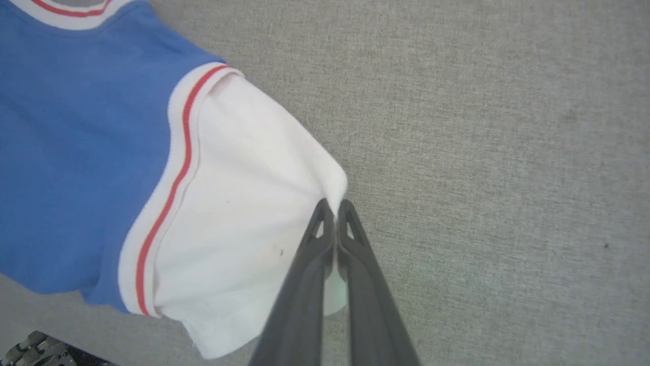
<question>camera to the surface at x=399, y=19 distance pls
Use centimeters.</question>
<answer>About 13.4 centimeters from the camera.</answer>
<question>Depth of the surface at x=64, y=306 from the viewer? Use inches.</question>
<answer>Around 6.6 inches.</answer>
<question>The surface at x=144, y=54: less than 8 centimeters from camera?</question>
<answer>No.</answer>
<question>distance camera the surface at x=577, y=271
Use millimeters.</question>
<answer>Close to 112 millimeters.</answer>
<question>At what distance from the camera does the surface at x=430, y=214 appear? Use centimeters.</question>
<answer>The camera is 12.2 centimeters from the surface at x=430, y=214.</answer>
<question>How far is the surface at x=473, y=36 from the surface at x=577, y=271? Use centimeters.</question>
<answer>Somewhere around 12.7 centimeters.</answer>
